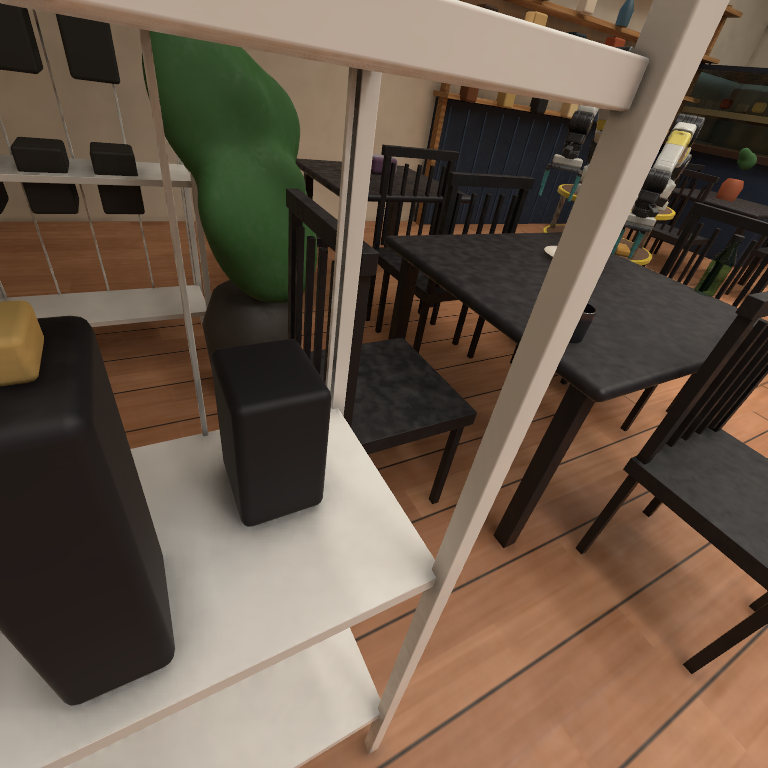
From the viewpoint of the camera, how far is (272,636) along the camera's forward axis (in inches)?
17.22

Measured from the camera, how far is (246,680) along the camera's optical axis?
83.0 centimetres

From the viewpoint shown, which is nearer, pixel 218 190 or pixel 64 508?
pixel 64 508

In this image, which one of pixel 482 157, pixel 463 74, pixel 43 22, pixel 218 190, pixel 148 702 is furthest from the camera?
pixel 482 157

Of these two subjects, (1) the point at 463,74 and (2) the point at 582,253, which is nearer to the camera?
(1) the point at 463,74

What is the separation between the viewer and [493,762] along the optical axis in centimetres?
96.4

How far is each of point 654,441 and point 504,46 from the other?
124.0 cm

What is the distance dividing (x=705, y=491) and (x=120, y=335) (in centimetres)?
247.4

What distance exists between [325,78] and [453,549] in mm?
4077

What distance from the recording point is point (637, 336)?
1.193 metres

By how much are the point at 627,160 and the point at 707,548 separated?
72.87 inches

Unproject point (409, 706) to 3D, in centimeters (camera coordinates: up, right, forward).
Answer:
(-79.6, 6.3, 102.8)

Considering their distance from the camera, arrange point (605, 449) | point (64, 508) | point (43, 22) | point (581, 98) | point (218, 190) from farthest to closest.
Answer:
point (43, 22), point (605, 449), point (218, 190), point (64, 508), point (581, 98)

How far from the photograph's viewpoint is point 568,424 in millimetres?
1096

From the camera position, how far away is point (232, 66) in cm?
122.0

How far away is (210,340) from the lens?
1658 millimetres

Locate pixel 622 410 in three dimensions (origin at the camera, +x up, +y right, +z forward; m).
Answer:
(-0.141, 1.265, 2.207)

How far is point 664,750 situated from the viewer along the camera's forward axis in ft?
3.379

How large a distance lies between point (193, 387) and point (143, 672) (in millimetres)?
1632

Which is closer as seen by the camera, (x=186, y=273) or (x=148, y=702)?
(x=148, y=702)

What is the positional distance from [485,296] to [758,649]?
136.1cm

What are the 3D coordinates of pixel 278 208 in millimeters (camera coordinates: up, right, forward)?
(601, -361, 1425)

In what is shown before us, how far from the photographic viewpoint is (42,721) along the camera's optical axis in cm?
35.9
